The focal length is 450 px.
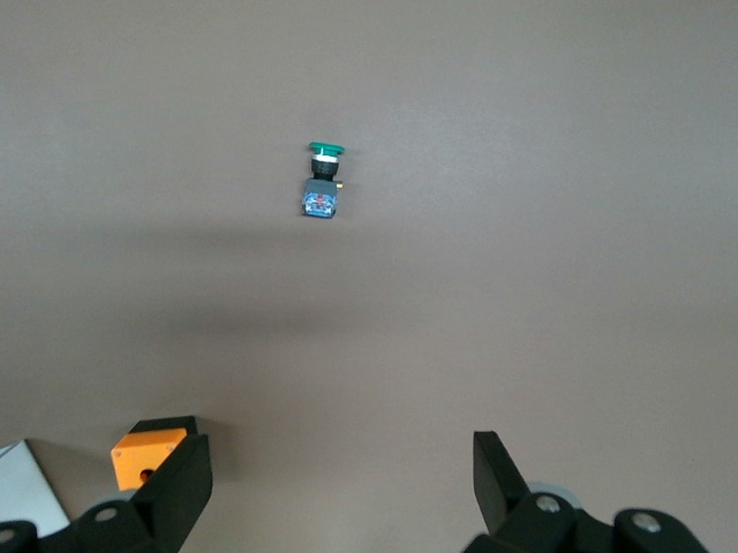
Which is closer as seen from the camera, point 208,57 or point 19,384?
point 208,57

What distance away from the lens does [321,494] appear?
57.8cm

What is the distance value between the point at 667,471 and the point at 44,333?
0.81 meters

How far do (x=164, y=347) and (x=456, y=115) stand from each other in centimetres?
43.2

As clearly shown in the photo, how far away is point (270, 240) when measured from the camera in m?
0.51

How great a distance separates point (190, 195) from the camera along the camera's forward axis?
49.8cm

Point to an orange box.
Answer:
[145,455]

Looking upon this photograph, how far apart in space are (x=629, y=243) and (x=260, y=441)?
510 millimetres

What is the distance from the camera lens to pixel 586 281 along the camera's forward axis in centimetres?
53.1

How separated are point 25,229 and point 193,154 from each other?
0.693ft

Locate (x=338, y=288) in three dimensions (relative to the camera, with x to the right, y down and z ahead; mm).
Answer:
(-39, 12, 524)

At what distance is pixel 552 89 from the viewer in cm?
48.6

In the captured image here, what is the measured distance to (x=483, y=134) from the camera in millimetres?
494

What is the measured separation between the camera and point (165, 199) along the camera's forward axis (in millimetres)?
498

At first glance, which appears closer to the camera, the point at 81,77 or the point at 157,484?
the point at 157,484

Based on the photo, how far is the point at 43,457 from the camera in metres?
0.56

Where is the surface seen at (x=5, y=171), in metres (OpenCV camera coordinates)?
(-0.404, -0.118, 0.487)

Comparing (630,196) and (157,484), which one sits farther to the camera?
(630,196)
